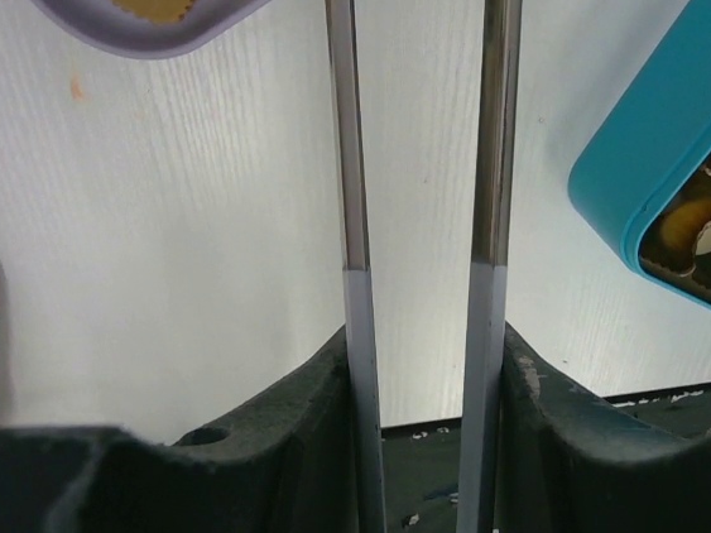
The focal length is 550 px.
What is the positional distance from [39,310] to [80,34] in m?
0.130

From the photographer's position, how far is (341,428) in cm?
9.6

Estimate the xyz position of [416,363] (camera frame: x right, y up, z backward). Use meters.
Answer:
(0.034, -0.054, -0.303)

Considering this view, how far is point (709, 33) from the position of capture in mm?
190

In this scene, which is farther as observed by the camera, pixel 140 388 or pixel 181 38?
pixel 140 388

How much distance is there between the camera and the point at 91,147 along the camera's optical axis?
223 mm

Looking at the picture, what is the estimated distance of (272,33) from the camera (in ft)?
0.669

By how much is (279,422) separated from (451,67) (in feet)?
0.577

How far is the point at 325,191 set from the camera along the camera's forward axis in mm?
241

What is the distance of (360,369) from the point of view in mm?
115

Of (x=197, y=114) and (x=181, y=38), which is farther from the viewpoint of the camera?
(x=197, y=114)

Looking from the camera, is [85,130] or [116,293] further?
[116,293]

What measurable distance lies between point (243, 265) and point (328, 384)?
169mm

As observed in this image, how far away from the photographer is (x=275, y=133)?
0.737 ft

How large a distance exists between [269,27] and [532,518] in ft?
0.611

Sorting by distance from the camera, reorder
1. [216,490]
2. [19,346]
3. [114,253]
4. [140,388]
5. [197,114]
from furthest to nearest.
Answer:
[140,388] → [19,346] → [114,253] → [197,114] → [216,490]

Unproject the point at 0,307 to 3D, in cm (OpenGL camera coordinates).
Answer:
(-15.1, -1.7, -25.9)

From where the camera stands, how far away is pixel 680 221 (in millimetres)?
223

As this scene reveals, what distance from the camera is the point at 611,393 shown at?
336 millimetres

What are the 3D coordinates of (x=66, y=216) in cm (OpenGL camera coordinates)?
(-11.5, 2.0, -23.8)

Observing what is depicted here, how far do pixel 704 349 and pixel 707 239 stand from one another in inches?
4.63

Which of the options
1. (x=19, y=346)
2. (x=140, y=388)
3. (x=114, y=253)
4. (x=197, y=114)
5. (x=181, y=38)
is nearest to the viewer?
(x=181, y=38)

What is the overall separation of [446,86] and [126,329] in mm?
183
